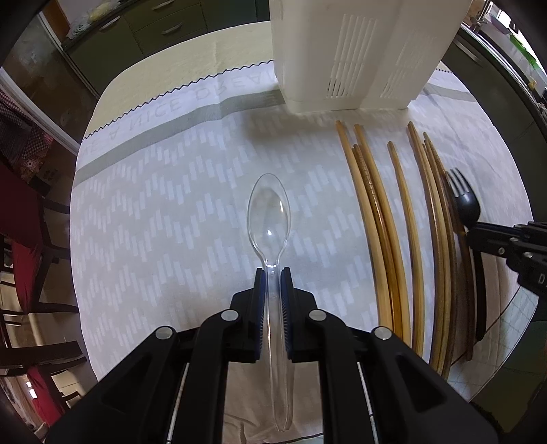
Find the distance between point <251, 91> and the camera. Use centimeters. I'd estimate 17.0 cm.
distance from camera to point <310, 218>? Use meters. Roughly 0.138 m from the viewpoint.
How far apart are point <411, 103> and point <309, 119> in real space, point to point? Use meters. They're about 0.128 m apart.
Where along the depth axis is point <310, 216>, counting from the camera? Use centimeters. Its depth is about 13.8 cm.
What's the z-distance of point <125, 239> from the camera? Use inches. It's roughly 5.5 in from the lens.
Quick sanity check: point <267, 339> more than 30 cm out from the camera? no
